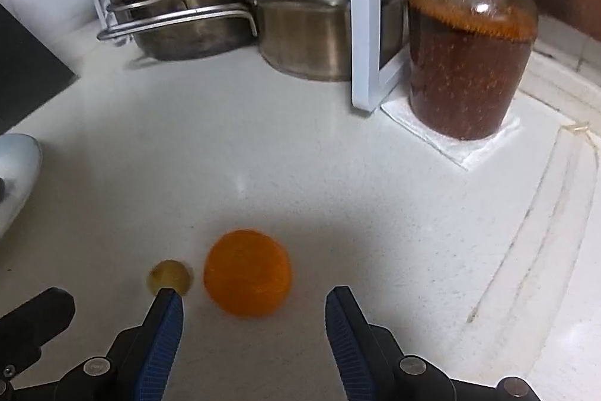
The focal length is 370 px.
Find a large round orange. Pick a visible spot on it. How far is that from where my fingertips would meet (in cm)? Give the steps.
Where the fingertips would meet: at (256, 300), depth ≈ 12.9 cm
Large round orange: at (246, 277), depth ≈ 17.3 cm
Forward = object depth - fingertip depth = 17.3 - 12.9 = 4.4 cm
Right of the fingertips ≈ -0.5 cm
Down from the fingertips ≈ 0.1 cm
Distance = sqrt(forward^2 + right^2 + down^2) = sqrt(4.4^2 + (-0.5)^2 + 0.1^2) = 4.4 cm
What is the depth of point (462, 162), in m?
0.24
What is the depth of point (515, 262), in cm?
18.3
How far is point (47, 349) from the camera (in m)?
0.19
